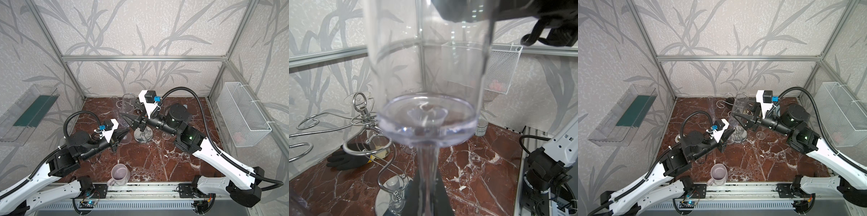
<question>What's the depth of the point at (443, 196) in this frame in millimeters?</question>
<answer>67 millimetres</answer>
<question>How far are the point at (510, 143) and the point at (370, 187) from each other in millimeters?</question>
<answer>626 millimetres</answer>
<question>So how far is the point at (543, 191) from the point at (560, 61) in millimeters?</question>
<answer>464 millimetres</answer>
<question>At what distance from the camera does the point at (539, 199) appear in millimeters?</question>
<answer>402 millimetres</answer>
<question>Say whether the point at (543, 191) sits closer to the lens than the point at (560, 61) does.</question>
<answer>yes</answer>
